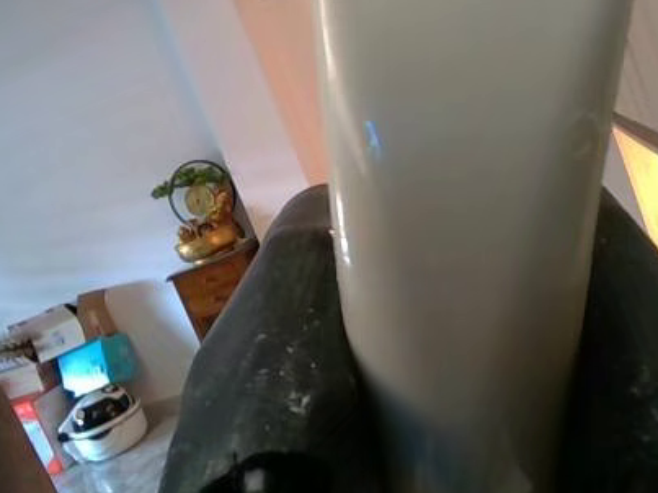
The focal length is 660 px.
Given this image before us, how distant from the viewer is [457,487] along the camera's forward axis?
62 millimetres

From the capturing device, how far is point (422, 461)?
0.06 m

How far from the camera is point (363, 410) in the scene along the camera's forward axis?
2.36 inches

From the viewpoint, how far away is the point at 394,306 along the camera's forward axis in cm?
5.6

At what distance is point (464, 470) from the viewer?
0.06 meters

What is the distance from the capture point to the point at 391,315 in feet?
0.18

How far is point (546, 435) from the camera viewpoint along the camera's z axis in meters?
0.06
